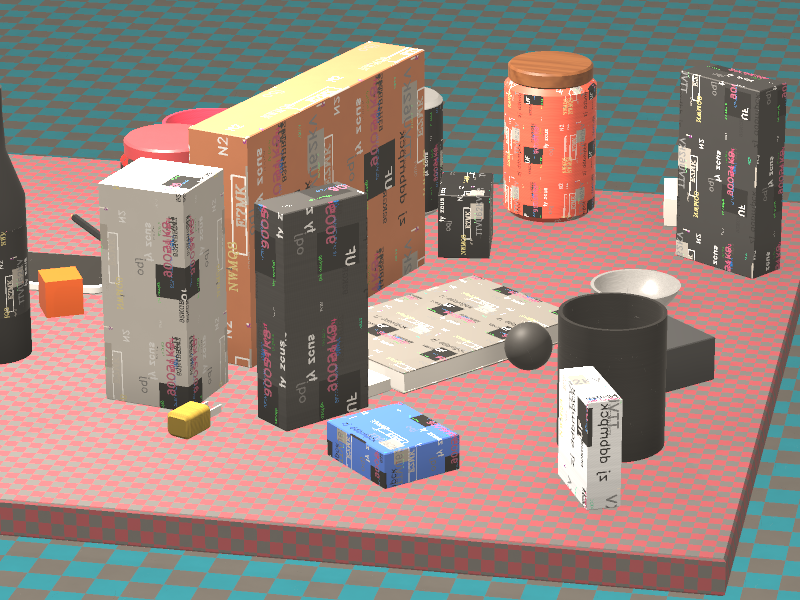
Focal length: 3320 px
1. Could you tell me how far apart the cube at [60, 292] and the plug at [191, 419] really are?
approx 1.0 feet
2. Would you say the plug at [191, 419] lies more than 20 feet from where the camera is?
No.
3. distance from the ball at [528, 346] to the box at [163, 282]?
~1.0 feet
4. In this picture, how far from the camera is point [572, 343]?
Roughly 8.3 feet.
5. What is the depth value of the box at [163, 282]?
Maybe 8.6 feet.
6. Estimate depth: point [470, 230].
Point [470, 230] sits about 9.8 feet away.
